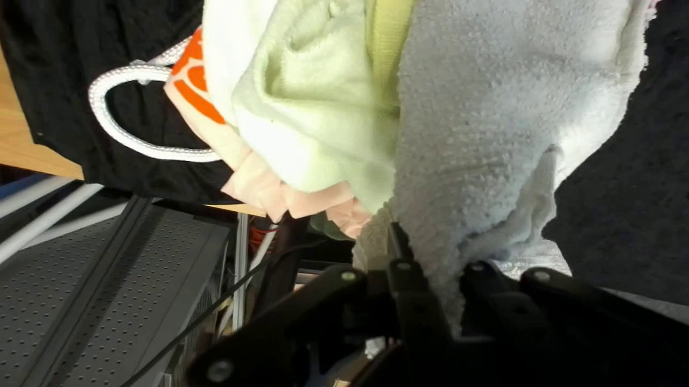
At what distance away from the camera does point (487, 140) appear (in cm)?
14.5

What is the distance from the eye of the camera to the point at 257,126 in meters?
0.263

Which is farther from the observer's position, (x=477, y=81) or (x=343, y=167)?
(x=343, y=167)

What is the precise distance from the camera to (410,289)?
108mm

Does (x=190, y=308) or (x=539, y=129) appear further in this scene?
(x=190, y=308)

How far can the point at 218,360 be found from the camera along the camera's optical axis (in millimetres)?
86

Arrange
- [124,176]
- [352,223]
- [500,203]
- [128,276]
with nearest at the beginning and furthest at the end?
[500,203], [352,223], [124,176], [128,276]

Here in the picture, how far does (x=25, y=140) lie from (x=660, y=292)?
78.7 centimetres

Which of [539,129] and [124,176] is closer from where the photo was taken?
[539,129]

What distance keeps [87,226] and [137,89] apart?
3.255 ft

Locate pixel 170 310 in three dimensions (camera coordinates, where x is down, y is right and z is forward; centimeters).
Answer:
(31.2, -47.8, 107.6)

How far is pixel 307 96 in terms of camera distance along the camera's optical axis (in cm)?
25.0

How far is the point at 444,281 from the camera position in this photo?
127mm

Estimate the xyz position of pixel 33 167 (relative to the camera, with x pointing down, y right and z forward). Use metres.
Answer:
(-0.033, -0.362, 0.459)

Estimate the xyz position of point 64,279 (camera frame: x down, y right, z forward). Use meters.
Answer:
(0.213, -0.717, 1.009)

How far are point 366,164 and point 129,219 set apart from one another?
1.031 m

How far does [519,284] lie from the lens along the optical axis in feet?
0.406

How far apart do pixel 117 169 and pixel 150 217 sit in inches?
38.84

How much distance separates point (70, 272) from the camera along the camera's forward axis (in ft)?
3.389

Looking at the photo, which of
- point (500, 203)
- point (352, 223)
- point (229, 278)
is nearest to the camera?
point (500, 203)

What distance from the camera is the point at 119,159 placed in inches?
17.37

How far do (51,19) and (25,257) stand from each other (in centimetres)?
94.0

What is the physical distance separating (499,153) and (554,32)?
61 millimetres
